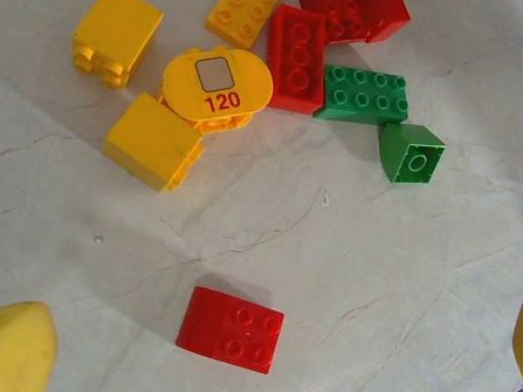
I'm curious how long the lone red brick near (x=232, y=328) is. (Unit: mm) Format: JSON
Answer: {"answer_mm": 51}
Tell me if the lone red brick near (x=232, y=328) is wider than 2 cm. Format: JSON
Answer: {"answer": true}
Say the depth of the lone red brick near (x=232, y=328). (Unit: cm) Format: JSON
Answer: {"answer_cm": 23.6}
